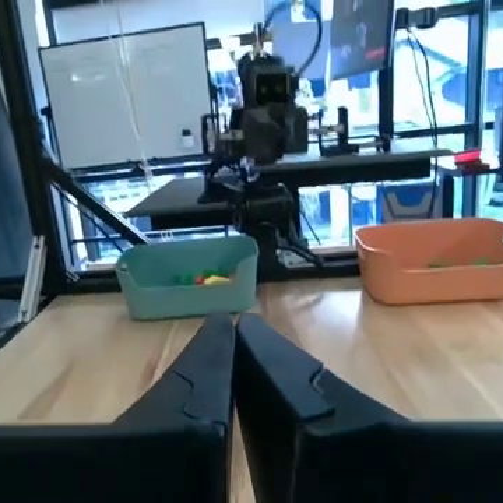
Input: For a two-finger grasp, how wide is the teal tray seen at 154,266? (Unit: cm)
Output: roughly 18.6 cm
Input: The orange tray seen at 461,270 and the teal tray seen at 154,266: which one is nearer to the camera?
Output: the orange tray
